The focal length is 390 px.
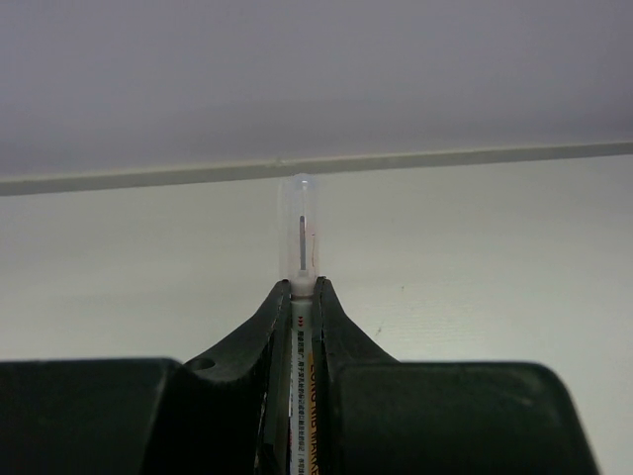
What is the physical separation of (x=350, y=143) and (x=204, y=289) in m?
0.231

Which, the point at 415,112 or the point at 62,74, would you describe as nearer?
the point at 62,74

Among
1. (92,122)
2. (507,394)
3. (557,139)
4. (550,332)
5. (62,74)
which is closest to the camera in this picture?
(507,394)

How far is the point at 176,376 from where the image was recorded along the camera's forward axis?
1.47 inches

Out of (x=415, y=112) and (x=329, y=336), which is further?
(x=415, y=112)

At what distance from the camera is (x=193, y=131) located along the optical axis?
1.361 ft

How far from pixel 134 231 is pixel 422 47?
0.327 metres

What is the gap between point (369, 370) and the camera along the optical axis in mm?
33

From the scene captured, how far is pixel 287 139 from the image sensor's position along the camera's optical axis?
1.419 feet

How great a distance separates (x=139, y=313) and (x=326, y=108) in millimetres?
267

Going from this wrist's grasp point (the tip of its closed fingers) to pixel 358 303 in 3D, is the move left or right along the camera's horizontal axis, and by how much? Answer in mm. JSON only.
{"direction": "right", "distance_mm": 38}

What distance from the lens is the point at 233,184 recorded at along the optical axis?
1.361 feet

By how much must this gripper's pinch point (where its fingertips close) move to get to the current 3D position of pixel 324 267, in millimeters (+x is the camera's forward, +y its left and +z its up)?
(194, -11, -5)

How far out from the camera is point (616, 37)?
37.3 cm

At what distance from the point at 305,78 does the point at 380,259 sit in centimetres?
19.0

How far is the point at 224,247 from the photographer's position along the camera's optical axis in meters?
0.361

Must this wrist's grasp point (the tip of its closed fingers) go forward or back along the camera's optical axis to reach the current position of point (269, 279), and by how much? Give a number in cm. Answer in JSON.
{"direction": "forward", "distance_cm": 18.8}

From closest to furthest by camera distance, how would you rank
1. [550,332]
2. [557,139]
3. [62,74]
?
[550,332] → [62,74] → [557,139]

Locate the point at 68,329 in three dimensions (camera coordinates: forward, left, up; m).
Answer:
(0.311, 0.201, -0.071)

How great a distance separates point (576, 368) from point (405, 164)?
0.821 feet

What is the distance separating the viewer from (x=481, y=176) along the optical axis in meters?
0.413

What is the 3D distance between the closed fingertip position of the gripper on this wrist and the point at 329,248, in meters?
0.208

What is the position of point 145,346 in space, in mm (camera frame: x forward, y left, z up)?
(300, 133, -82)

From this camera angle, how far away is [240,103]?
0.395 metres

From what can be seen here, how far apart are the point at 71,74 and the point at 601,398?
1.659 feet

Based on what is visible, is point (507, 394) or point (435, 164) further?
point (435, 164)

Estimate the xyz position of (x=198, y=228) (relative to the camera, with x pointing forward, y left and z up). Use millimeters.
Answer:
(377, 116, 12)
